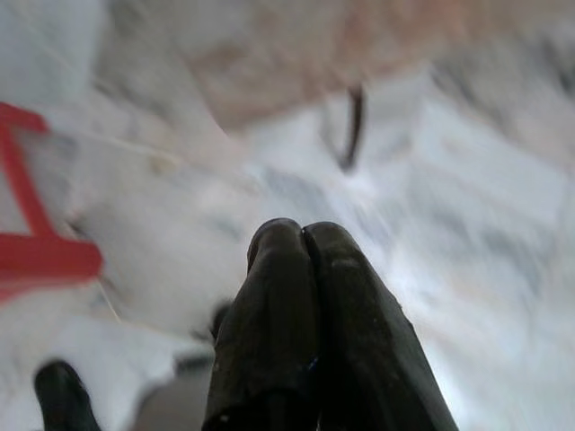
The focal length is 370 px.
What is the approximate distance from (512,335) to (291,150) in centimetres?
52.0

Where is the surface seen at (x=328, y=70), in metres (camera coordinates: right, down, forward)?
(0.049, -0.148, 0.378)

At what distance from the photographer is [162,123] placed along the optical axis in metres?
0.690

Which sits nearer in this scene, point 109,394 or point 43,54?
point 109,394

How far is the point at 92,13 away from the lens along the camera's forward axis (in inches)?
32.46

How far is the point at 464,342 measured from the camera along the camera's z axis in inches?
24.99

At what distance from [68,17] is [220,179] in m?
0.560

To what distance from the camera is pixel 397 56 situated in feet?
1.303

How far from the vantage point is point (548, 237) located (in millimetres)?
654

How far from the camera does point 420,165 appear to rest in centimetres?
66.3

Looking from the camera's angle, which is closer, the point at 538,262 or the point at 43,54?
the point at 538,262

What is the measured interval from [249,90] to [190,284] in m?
0.401

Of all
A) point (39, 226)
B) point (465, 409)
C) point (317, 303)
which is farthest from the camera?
point (465, 409)

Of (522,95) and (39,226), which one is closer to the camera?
(39,226)

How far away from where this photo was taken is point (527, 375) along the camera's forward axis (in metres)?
0.631

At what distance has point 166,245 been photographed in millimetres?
651

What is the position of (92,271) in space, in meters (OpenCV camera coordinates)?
(-0.327, 0.105, 0.624)

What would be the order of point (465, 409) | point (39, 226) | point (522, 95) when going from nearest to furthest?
point (39, 226), point (465, 409), point (522, 95)

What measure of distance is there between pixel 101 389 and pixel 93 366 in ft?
0.133

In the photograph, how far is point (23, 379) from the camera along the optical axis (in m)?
0.635

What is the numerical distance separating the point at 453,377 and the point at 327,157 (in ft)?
1.482

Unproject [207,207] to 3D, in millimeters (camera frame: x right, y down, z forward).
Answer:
(-136, -6, 657)

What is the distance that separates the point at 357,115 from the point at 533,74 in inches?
17.68
